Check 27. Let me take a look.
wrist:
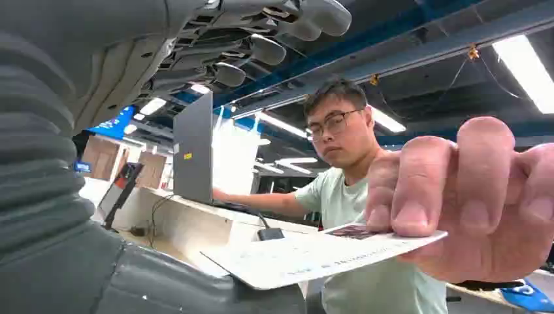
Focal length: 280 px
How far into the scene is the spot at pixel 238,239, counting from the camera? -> Somewhere near 528 millimeters.
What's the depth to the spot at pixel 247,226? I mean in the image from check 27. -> 532 millimeters.
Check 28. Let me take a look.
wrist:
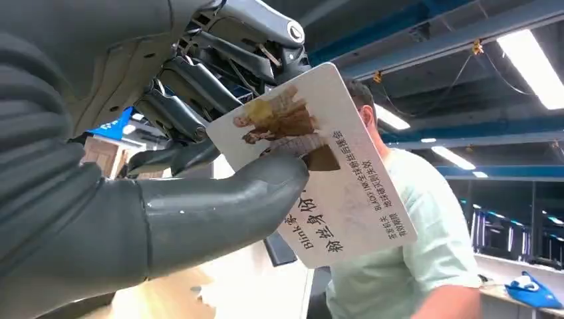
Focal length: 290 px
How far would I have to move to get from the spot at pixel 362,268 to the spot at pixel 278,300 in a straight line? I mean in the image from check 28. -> 271 millimeters
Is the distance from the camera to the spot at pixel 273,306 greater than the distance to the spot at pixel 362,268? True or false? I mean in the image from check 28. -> false
